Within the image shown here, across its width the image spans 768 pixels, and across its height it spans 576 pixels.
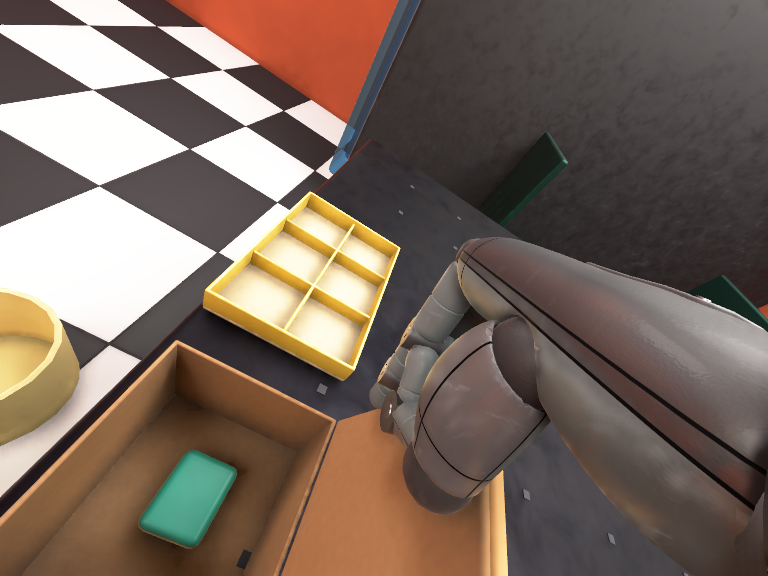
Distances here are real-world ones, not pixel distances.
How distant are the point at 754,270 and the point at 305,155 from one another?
2.580 m

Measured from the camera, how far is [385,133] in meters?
1.521

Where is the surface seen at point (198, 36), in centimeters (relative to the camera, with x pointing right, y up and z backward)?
(-144.3, 195.7, -235.6)

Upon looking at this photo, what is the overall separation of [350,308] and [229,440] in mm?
195

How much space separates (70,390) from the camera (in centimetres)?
77.7

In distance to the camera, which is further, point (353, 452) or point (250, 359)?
point (250, 359)

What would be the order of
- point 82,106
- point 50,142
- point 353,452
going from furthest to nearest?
point 82,106
point 50,142
point 353,452

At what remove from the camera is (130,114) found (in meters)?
1.504

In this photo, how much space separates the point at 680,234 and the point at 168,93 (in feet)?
9.347

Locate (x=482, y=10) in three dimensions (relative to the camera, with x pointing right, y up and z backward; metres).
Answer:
(0.377, 1.062, -1.158)

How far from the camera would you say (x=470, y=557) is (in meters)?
0.105

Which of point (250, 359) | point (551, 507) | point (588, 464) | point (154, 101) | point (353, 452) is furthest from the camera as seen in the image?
point (154, 101)

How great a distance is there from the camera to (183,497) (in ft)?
0.712

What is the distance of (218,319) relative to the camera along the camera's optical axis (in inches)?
13.32

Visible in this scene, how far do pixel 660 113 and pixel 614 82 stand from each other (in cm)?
23.3

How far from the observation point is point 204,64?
214.4cm

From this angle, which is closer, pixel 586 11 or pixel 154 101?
pixel 586 11

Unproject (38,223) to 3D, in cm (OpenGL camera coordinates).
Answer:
(-114.6, 21.4, -100.4)

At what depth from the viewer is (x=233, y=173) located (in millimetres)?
1608

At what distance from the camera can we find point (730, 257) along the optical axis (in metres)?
1.499

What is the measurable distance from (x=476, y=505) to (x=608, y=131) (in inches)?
66.30

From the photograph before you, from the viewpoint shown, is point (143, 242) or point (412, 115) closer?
point (143, 242)

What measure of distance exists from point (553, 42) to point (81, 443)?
1654mm
